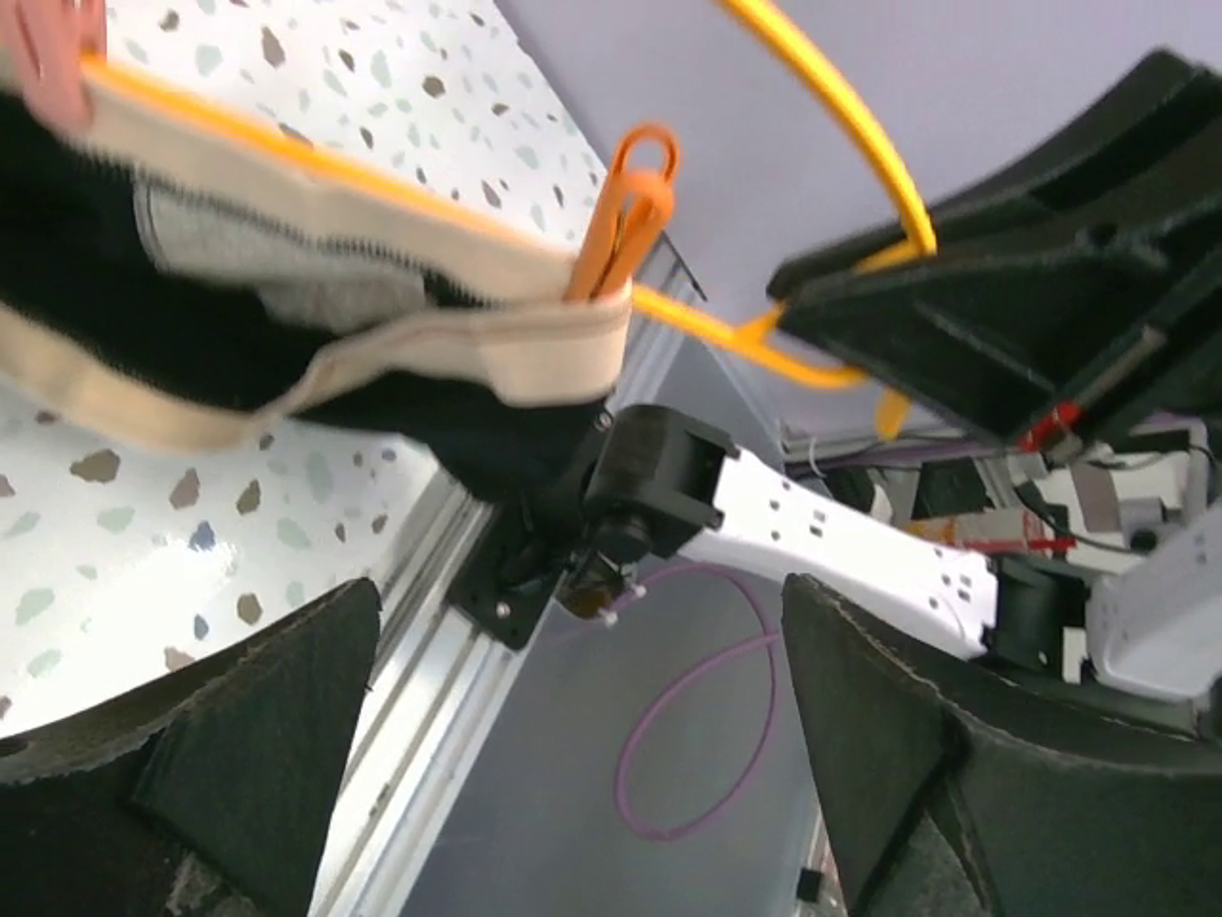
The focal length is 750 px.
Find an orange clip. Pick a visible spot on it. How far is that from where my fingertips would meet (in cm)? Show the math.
Where the fingertips would meet: at (582, 587), depth ≈ 14.8 cm
Orange clip: at (634, 209), depth ≈ 18.9 cm
Ahead = object depth - fingertip depth = 18.9 - 14.8 = 4.1 cm
Right of the fingertips ≈ 1.1 cm
Down from the fingertips ≈ -8.9 cm
Straight-line distance = √(ahead² + right² + down²) = √(4.1² + 1.1² + (-8.9)²) = 9.9 cm
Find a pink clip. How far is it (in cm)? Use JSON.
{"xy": [48, 52], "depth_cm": 18.1}
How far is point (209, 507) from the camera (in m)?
0.373
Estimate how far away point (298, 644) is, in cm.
11.0
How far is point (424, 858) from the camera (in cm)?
43.4
